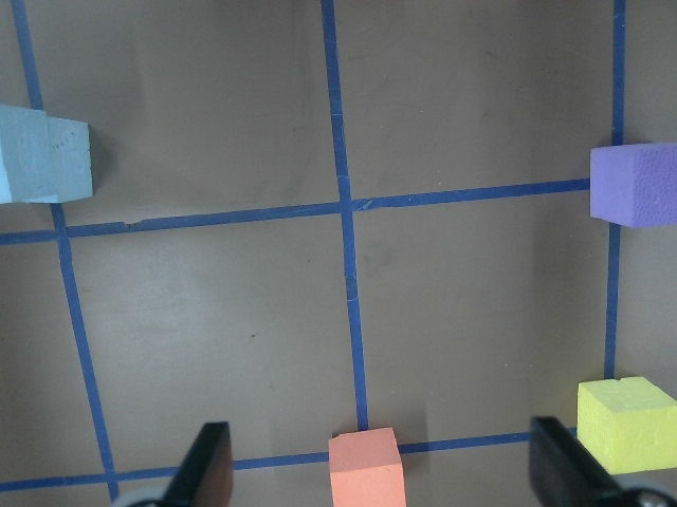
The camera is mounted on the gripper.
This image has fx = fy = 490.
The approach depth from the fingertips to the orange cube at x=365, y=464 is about 24.1 centimeters.
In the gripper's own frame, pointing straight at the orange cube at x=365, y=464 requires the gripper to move down.
